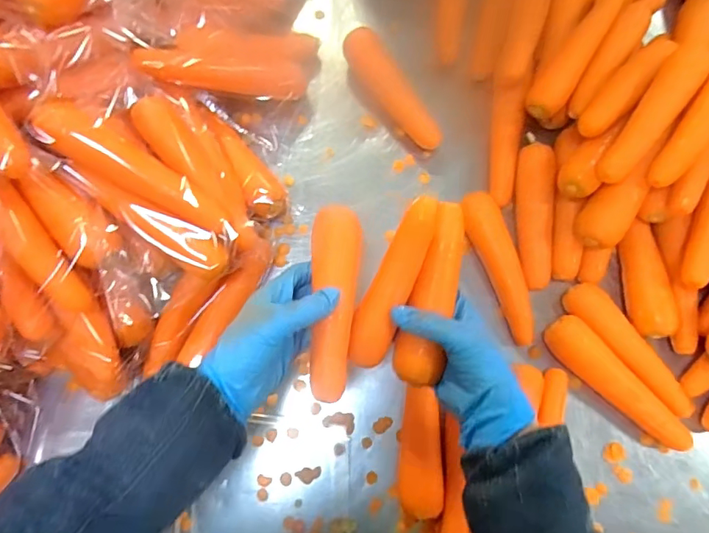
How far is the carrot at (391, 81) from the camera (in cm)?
59.5
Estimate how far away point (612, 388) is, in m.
0.48
